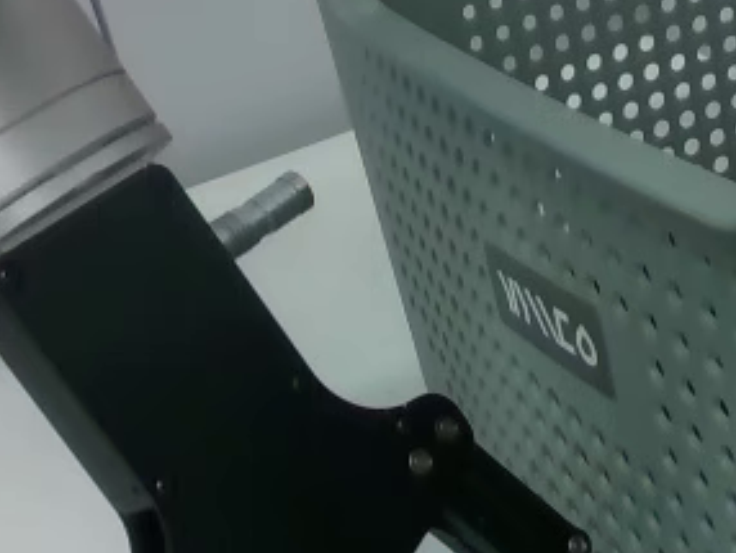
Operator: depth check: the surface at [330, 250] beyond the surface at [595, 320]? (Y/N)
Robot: Y
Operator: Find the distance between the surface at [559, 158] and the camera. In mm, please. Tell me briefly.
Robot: The depth of the surface at [559, 158] is 282mm.
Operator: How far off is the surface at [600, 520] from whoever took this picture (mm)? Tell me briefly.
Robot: The estimated depth of the surface at [600, 520] from the camera is 346mm.
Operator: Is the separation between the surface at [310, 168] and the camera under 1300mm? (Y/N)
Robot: Y
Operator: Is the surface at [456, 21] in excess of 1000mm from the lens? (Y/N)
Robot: N
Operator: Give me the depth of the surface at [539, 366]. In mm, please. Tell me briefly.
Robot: The range from the camera to the surface at [539, 366] is 347mm.
